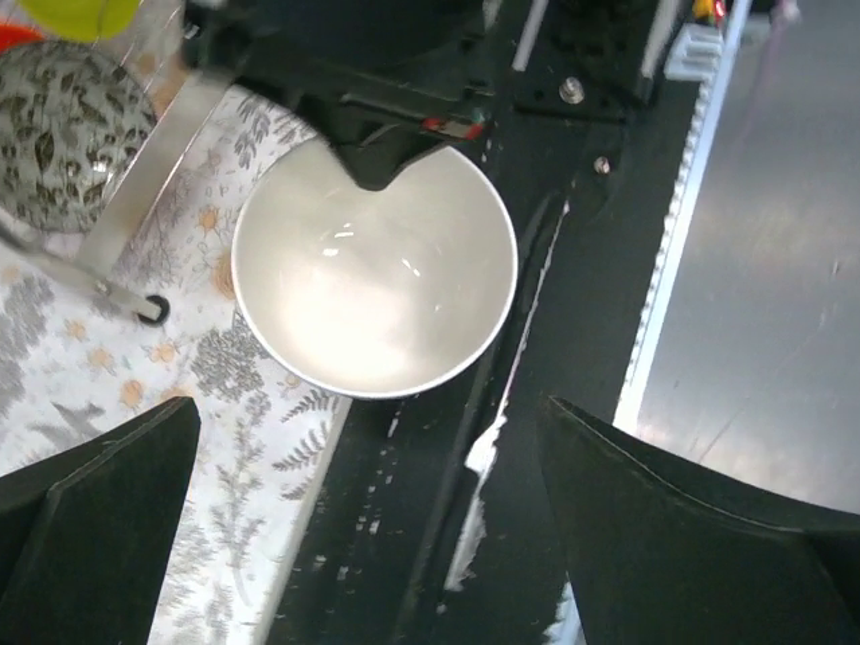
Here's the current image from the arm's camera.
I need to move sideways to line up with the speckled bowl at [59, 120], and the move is 21.8 cm to the left.
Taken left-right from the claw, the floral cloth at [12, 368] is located 28.6 cm to the left.
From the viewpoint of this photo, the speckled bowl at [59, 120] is 39.5 cm away.
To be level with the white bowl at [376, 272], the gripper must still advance 12.2 cm.
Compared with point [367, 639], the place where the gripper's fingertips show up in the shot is higher.
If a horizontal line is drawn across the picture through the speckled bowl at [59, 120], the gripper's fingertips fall below it.
